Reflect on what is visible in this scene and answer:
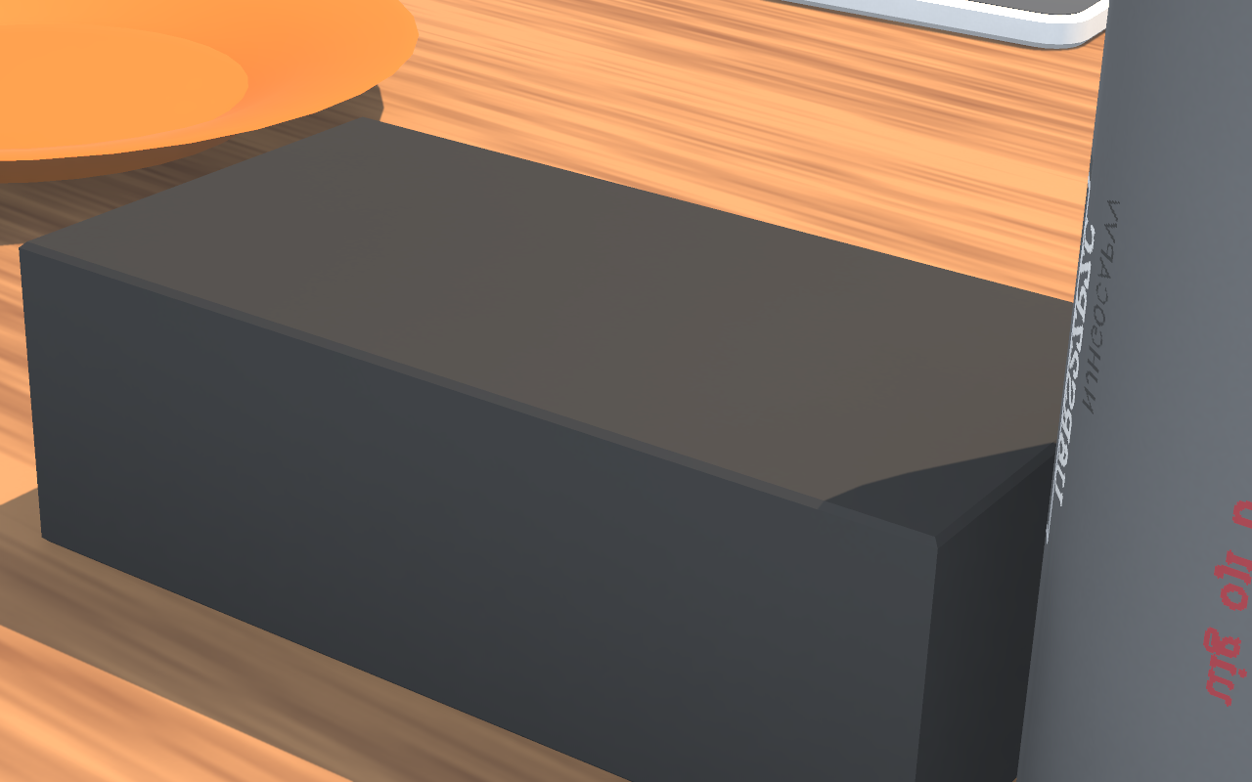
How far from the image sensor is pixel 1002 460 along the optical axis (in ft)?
0.850

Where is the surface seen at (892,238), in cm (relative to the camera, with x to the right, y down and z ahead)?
(5.0, -2.8, 44.4)

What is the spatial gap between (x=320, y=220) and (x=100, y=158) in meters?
0.147

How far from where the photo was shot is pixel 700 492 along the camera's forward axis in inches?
10.13

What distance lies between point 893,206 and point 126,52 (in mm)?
177

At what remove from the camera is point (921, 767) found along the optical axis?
0.254 m

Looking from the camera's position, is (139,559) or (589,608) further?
(139,559)

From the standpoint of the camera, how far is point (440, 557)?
283 mm

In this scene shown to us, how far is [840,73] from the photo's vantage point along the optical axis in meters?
0.538

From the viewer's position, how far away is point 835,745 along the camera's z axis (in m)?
0.258

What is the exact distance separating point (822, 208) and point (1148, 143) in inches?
9.58

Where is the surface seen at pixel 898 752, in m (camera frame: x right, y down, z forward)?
(0.029, 0.038, 0.254)

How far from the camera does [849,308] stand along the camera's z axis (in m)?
0.297

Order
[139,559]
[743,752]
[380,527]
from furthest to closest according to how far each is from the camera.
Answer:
[139,559] → [380,527] → [743,752]

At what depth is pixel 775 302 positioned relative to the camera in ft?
0.978

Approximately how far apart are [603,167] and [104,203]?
0.321 ft

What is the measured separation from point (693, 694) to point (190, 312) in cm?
8.0

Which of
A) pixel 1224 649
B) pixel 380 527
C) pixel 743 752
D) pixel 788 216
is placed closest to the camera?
pixel 1224 649

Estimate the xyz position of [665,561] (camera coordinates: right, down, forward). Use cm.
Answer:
(0.4, 1.9, 26.3)

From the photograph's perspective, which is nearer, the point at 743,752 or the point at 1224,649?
the point at 1224,649

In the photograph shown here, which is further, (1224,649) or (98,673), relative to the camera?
(98,673)

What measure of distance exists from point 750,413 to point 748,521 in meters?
0.017

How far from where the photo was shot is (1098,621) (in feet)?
0.765
